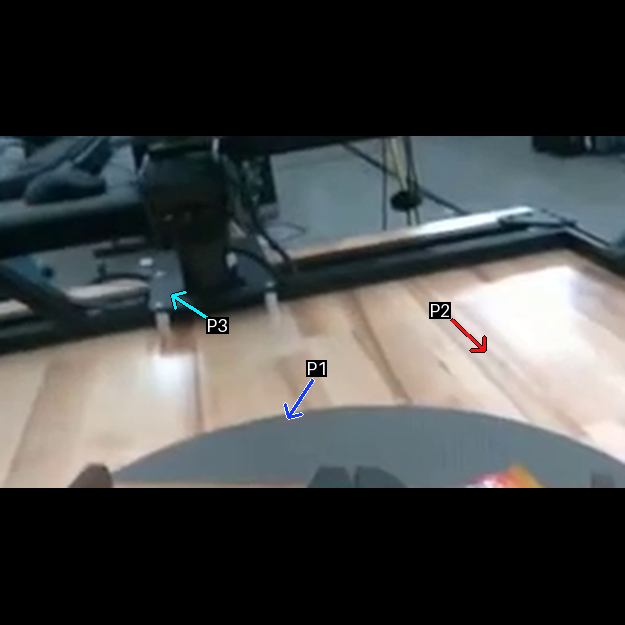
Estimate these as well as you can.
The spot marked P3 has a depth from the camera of 73.7 cm.
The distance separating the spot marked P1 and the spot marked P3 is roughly 26.1 cm.
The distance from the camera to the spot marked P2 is 58.7 cm.
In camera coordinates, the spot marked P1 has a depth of 52.4 cm.
